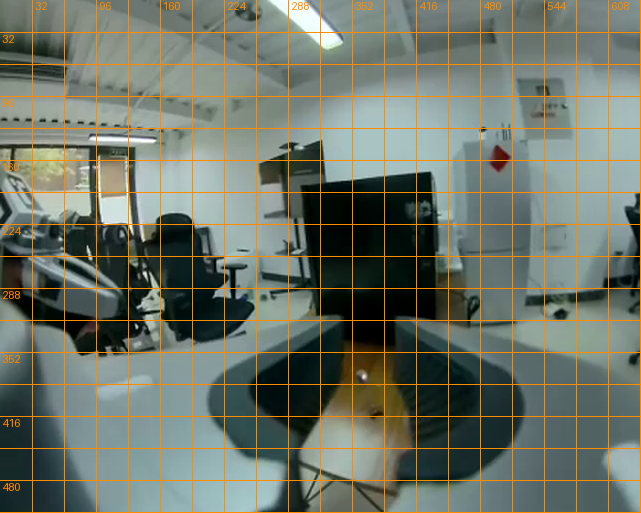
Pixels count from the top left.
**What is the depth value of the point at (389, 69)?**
About 177 cm

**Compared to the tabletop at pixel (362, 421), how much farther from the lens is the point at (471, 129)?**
About 111 cm

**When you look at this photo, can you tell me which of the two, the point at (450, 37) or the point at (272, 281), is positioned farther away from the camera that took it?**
The point at (272, 281)

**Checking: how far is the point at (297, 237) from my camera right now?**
About 266 cm

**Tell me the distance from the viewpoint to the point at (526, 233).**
About 119 cm

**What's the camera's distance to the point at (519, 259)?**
About 127 cm

